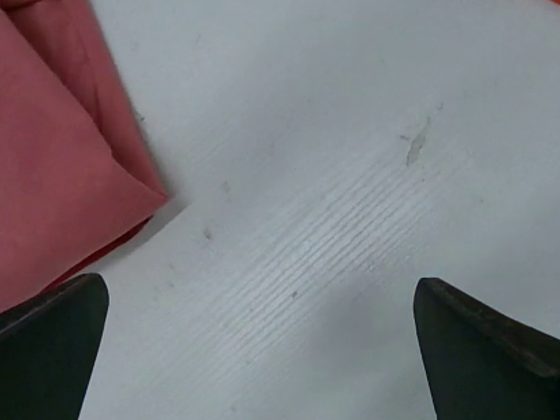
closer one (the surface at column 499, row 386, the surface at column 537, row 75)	the surface at column 499, row 386
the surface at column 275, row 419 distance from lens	29.7 centimeters
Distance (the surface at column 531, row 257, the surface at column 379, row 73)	12.9 centimeters
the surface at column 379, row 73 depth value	30.4 centimeters
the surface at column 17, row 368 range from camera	10.1 centimeters
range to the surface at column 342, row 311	29.4 centimeters
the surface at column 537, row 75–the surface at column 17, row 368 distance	28.0 centimeters
